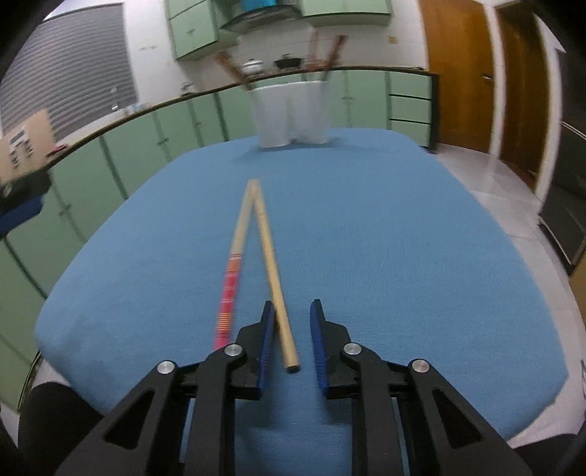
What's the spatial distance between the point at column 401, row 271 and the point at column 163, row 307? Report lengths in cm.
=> around 17.9 cm
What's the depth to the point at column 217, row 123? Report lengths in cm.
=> around 199.1 cm
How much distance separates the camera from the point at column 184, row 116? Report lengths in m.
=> around 1.535 m
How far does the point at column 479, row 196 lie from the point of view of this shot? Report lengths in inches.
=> around 42.2 in
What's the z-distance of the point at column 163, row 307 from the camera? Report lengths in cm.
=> around 14.8 cm
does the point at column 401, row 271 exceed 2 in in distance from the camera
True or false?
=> true
